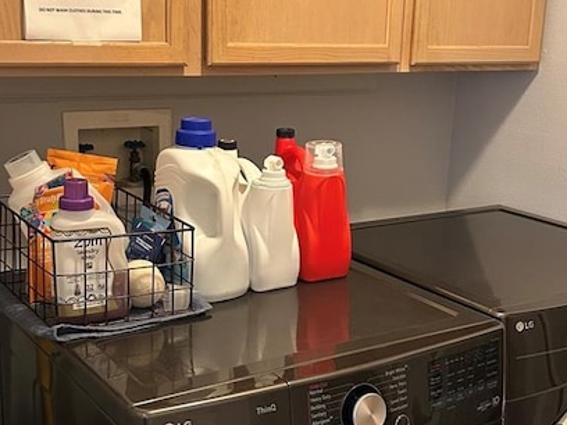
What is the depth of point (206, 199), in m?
1.462
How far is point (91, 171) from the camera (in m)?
1.496
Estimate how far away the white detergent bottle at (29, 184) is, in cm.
144.6
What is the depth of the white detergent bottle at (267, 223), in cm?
152.1
